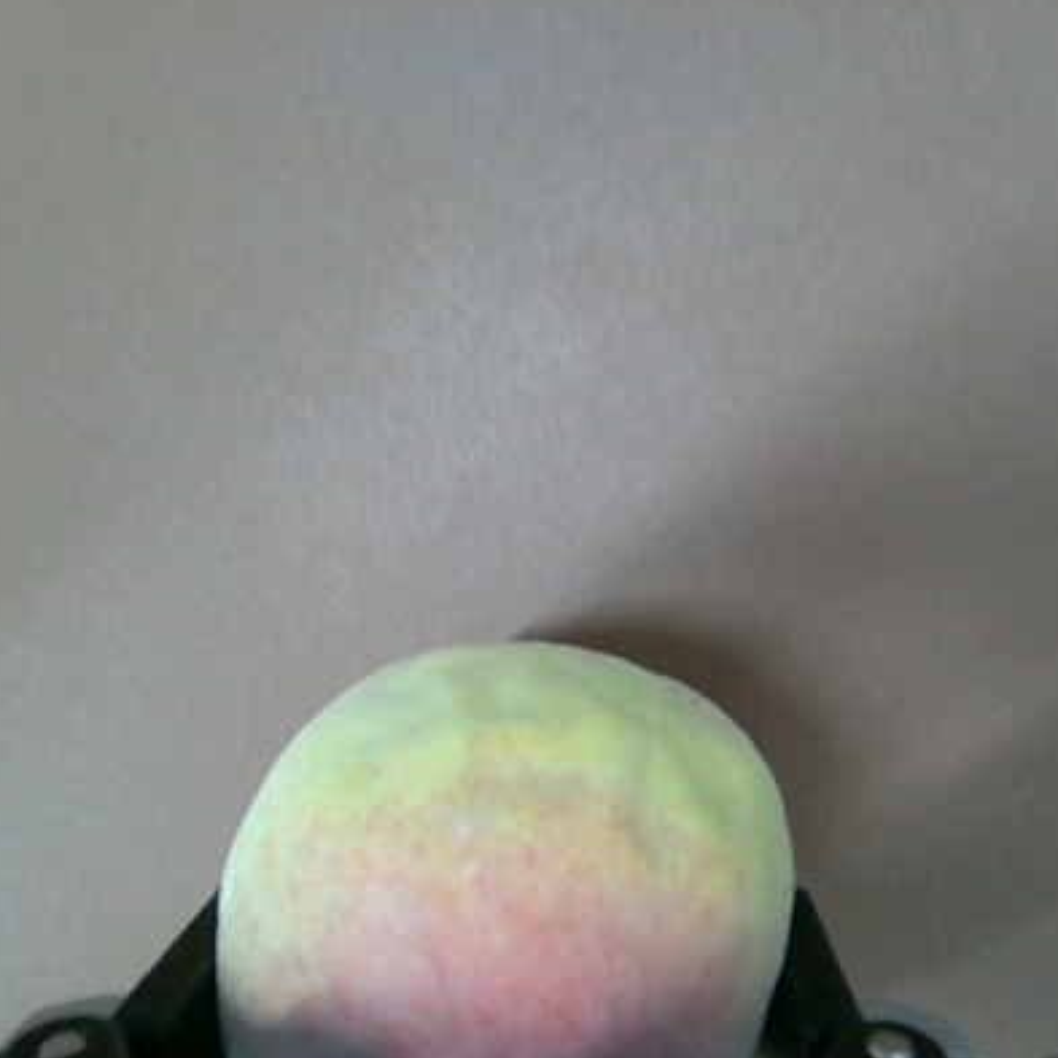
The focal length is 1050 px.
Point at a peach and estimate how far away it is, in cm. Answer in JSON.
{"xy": [507, 916], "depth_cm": 10.7}
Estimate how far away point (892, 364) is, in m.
0.151
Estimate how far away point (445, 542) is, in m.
0.169
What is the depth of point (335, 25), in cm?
16.4
